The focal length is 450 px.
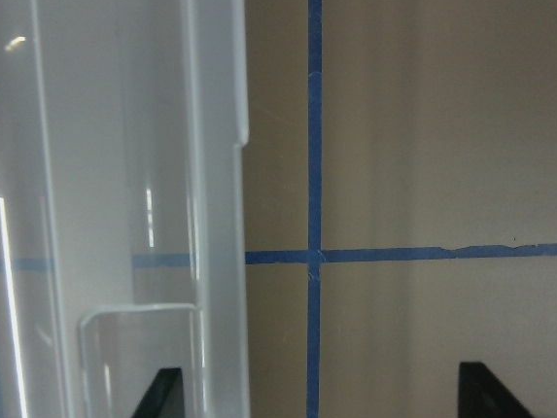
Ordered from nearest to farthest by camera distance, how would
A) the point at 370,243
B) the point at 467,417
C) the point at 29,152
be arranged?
the point at 467,417 → the point at 29,152 → the point at 370,243

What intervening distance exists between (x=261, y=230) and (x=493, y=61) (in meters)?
0.222

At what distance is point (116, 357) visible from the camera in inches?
13.53

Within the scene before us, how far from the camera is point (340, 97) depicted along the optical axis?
33.9 centimetres

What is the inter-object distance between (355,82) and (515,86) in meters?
0.130

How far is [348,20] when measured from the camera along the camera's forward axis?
1.087ft

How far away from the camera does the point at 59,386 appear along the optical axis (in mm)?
341

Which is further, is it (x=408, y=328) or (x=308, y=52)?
(x=408, y=328)

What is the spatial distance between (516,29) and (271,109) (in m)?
0.200

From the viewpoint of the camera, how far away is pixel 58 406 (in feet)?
1.125

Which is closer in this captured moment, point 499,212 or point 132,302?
point 132,302

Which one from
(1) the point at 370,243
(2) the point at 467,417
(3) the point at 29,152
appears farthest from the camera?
(1) the point at 370,243

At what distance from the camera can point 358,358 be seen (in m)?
0.368

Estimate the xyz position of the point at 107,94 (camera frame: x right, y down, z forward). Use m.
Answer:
(-0.120, -0.080, 0.318)

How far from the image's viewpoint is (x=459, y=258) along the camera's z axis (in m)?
0.367

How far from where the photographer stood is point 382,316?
1.200ft

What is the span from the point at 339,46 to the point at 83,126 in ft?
0.633

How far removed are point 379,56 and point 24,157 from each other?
0.265 m

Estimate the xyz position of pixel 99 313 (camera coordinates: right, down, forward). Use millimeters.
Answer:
(-133, 78, 338)

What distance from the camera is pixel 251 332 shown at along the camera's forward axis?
35.5cm

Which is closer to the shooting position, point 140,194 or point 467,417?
point 467,417

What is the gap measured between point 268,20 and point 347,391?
0.296 metres

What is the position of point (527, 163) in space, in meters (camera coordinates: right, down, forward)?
(0.201, -0.037, 0.362)
